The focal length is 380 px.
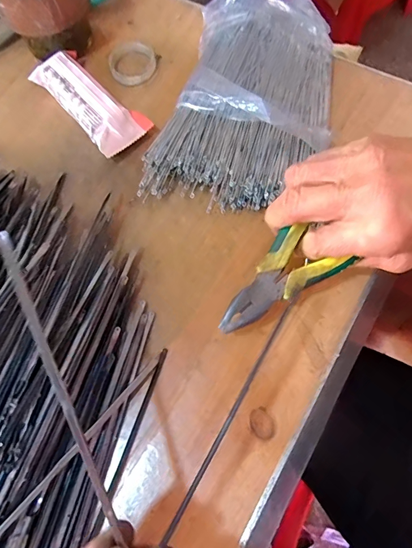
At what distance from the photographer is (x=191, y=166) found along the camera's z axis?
12.58 inches

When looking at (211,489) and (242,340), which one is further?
(242,340)

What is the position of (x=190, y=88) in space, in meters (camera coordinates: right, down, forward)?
(-0.014, -0.163, 0.336)

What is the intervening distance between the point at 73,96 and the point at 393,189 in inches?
11.22

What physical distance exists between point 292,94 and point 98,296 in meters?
0.244

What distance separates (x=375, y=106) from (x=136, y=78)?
0.752ft

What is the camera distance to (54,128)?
0.365m

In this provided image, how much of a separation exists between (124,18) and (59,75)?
12.2 centimetres

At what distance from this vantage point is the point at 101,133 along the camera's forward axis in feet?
1.118

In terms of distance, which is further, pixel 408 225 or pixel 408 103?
pixel 408 103

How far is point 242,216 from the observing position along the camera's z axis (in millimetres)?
320

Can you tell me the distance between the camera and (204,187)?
1.068 feet

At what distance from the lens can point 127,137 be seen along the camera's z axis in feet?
1.121

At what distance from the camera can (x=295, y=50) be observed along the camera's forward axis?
1.164 feet

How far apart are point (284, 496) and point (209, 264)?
6.72 inches

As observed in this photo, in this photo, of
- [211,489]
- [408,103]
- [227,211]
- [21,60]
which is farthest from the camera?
[21,60]

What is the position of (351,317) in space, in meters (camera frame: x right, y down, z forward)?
(0.107, 0.032, 0.282)

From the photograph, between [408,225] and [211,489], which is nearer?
[408,225]

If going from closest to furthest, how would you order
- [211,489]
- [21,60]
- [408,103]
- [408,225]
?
[408,225] → [211,489] → [408,103] → [21,60]

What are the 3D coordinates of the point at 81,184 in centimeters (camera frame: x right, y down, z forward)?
(-11.1, -8.0, 34.1)

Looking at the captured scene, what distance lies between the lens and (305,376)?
0.274m

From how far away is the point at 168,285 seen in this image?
0.304 m

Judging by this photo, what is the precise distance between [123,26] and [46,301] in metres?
0.317
